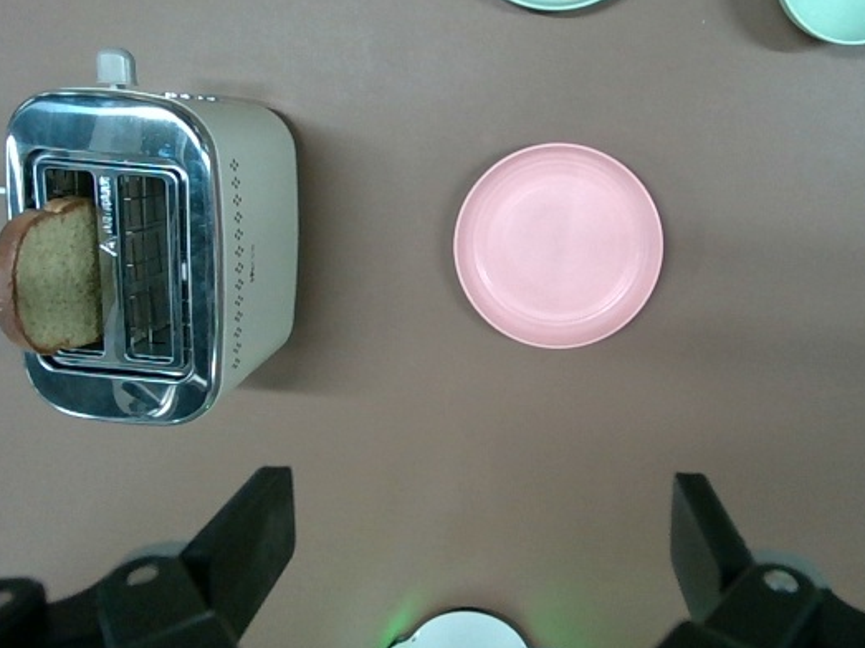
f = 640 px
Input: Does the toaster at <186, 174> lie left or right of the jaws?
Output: Relative to my fingers, the toaster at <186, 174> is on my left.
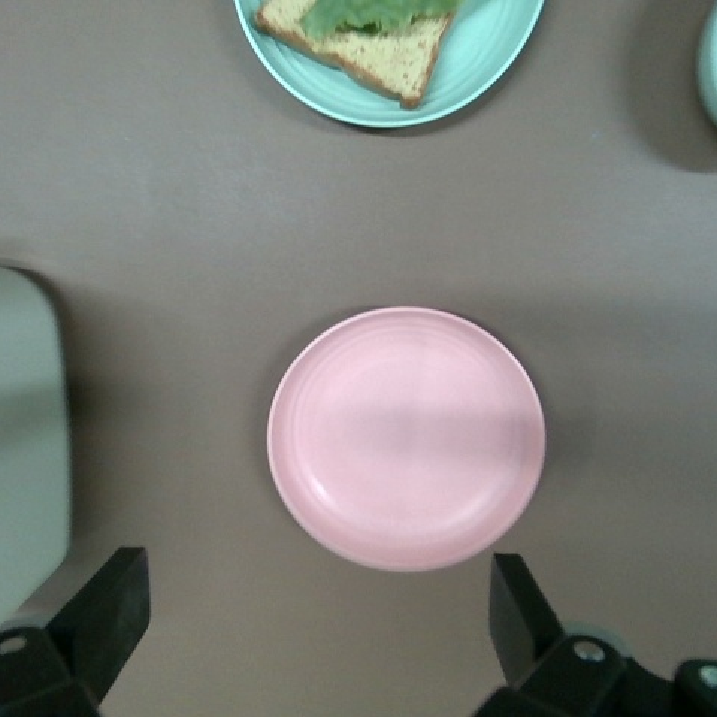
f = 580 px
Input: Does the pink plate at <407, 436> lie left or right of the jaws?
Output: Relative to my fingers, the pink plate at <407, 436> is on my right.
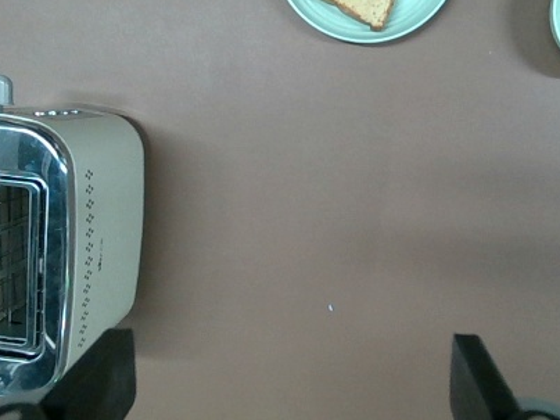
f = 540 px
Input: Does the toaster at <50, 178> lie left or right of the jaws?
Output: Relative to my fingers, the toaster at <50, 178> is on my left.
